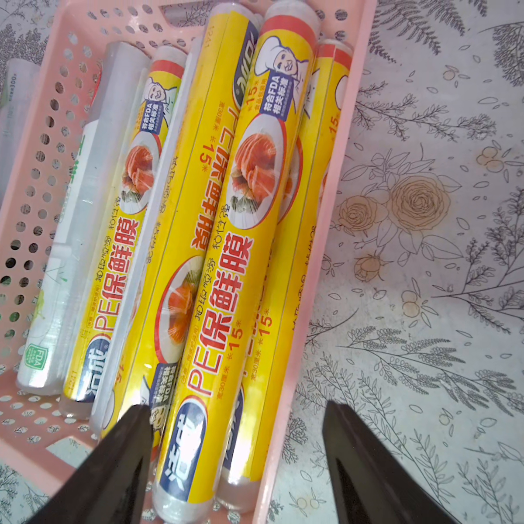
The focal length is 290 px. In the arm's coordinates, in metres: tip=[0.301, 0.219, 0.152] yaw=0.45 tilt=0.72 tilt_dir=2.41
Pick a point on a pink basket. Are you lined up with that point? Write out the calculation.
Pink basket: at (11, 421)
Where the gripper would land if lowered straight down: (276, 383)
Gap right in the picture ≈ -0.213 m
Gap up in the picture ≈ -0.043 m
Picture right, in the arm's axes = (cos(yaw), sin(yaw)) = (cos(0.45), sin(0.45)) = (0.900, 0.435)
Picture up, in the arm's axes = (-sin(yaw), cos(yaw)) = (-0.435, 0.900)
Move = gap right * picture right + gap up * picture up = -0.213 * (0.900, 0.435) + (-0.043) * (-0.435, 0.900) = (-0.173, -0.131) m
Target = tip + move = (0.301, 0.219) + (-0.173, -0.131) = (0.128, 0.088) m
Distance to move = sqrt((-0.173)^2 + (-0.131)^2) = 0.217 m
Lined up (within 0.02 m)? 0.217 >= 0.02, so no
